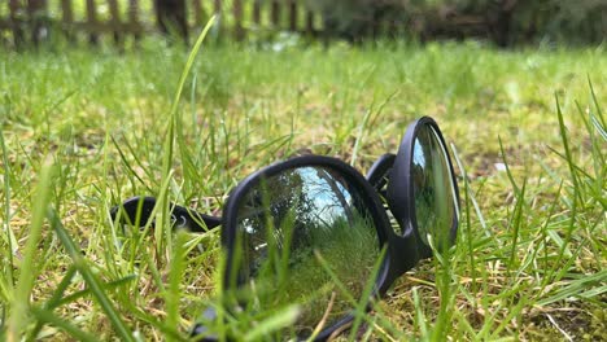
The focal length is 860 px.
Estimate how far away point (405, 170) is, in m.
0.307
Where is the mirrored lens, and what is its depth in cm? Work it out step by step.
Pixel: (306, 244)
Edge pixels: (295, 169), (324, 327)
Span in the image = √((324 - 295)² + (327 - 169)²) = 161 px
True span ≈ 4.9 cm
Depth = focal length · true span / span in the image = 860 · 4.9 / 161 = 26.2 cm
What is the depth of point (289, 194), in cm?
26.6
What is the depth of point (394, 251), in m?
0.285
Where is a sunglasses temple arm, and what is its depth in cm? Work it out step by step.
Pixel: (177, 215)
Edge pixels: (113, 207), (221, 223)
Span in the image = √((221 - 113)² + (223 - 207)²) = 109 px
True span ≈ 3.9 cm
Depth = focal length · true span / span in the image = 860 · 3.9 / 109 = 30.8 cm
